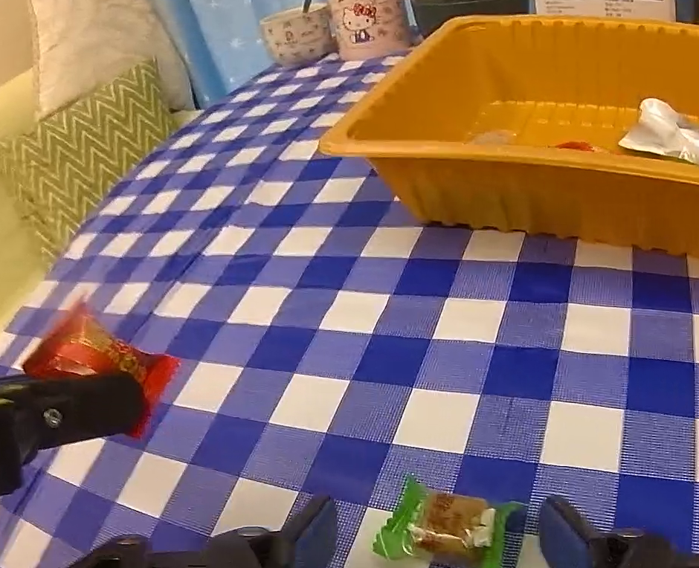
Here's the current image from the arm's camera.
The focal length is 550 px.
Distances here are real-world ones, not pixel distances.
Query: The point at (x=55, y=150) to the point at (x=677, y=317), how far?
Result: 116.0 centimetres
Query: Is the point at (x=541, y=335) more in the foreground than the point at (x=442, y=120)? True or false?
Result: True
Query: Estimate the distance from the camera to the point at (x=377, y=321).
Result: 25.3 centimetres
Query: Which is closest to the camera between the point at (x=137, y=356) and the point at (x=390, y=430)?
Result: The point at (x=137, y=356)
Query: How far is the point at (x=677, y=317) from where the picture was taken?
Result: 20.4 centimetres
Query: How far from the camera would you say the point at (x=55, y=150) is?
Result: 102.9 centimetres
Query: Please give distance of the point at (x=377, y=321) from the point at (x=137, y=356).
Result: 11.6 centimetres
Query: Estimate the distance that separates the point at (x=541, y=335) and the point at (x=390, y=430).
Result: 7.4 centimetres
